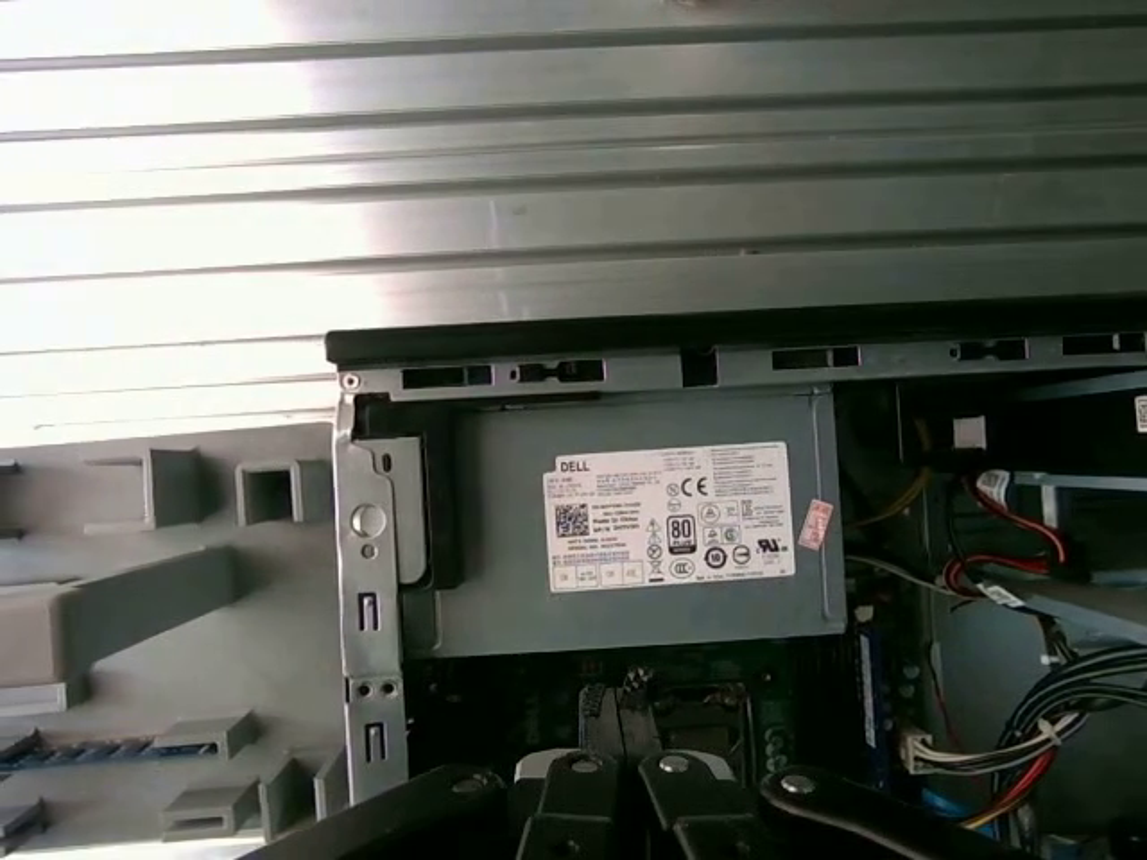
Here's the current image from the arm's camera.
Switching sharp focus from the power supply at column 629, row 520 to the ram at column 72, row 749, should the focus distance move farther or nearer?
Farther.
If a robot asked for the leftmost of the ram at column 72, row 749 and the power supply at column 629, row 520 picked the ram at column 72, row 749, did it make a mistake?
No.
Suppose each object is pasted where the other one was. Is the power supply at column 629, row 520 now to the left or right of the ram at column 72, row 749?
Left.
